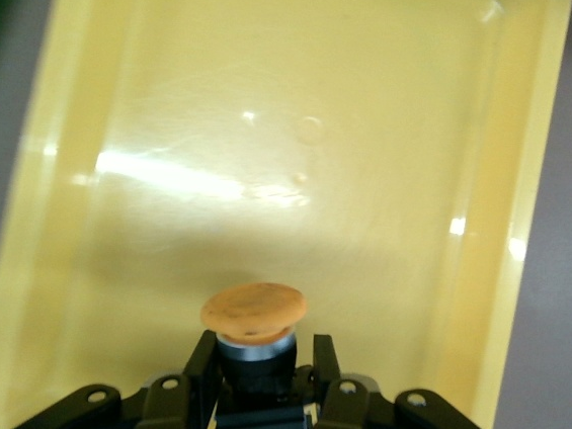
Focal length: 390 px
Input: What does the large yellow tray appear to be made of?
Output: The tray appears to be made of smooth, shiny plastic.
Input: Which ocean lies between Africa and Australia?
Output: The Indian Ocean
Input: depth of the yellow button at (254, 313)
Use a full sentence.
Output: The z-distance from the camera to the yellow button at (254, 313) is 0.147 metres.
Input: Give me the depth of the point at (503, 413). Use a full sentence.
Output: The camera depth at the point at (503, 413) is 0.250 metres.
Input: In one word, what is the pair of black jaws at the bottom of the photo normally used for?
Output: Gripping
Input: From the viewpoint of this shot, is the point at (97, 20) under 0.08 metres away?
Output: no
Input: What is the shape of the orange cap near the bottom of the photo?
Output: Round and flattened, like a mushroom cap
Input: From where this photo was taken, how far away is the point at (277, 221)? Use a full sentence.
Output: From the lens, the point at (277, 221) is about 0.225 metres away.
